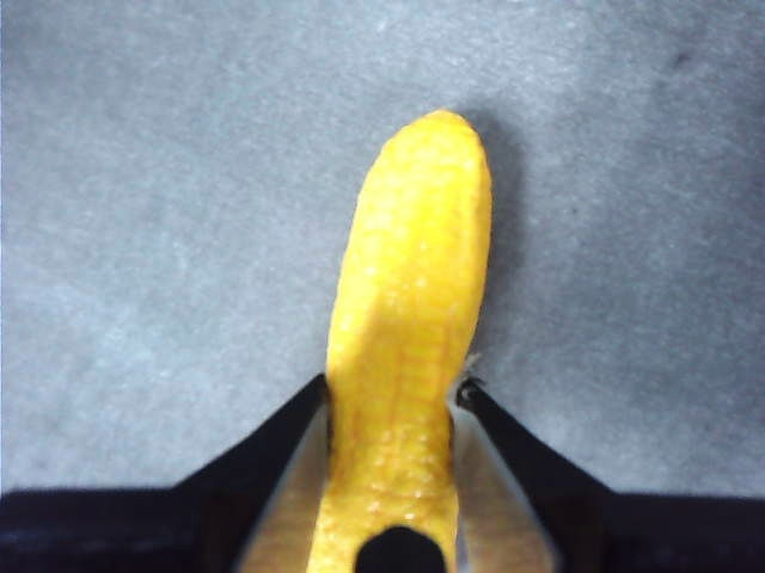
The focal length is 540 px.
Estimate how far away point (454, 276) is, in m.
0.12
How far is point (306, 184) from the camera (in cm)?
15.7
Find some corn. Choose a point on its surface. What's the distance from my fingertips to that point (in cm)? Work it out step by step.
Where the fingertips would meet: at (391, 388), depth ≈ 13.4 cm
Corn: at (412, 275), depth ≈ 11.7 cm
Forward = object depth - fingertip depth = 11.7 - 13.4 = -1.7 cm
Right of the fingertips ≈ 0.5 cm
Down from the fingertips ≈ -2.8 cm
Total distance = √(forward² + right² + down²) = √((-1.7)² + 0.5² + (-2.8)²) = 3.3 cm
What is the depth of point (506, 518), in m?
0.09
